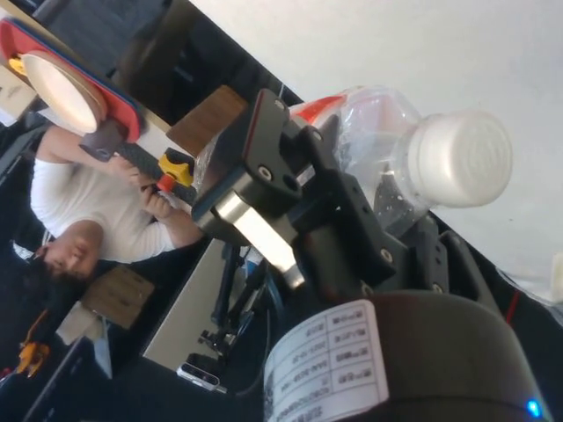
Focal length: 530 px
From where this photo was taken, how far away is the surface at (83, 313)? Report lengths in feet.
11.5 feet
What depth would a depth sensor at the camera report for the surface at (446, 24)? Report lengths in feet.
1.7 feet
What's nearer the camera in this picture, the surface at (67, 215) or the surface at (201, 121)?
The surface at (201, 121)
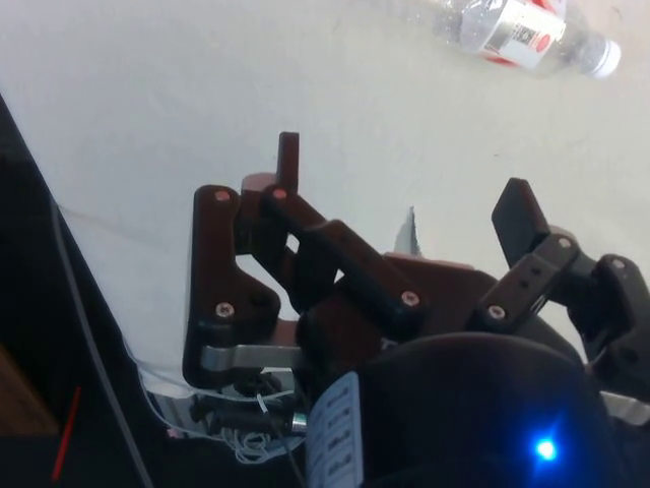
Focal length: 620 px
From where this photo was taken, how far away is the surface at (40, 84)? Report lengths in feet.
1.8 feet
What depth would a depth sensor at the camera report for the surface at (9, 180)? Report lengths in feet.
4.5 feet
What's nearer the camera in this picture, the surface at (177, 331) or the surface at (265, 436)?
The surface at (177, 331)
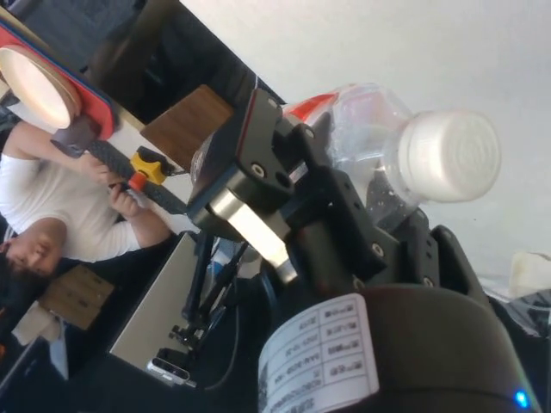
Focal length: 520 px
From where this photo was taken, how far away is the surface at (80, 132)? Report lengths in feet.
4.4 feet
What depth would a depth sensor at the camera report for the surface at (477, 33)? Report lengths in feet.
1.7 feet
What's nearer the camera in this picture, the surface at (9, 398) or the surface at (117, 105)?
The surface at (117, 105)
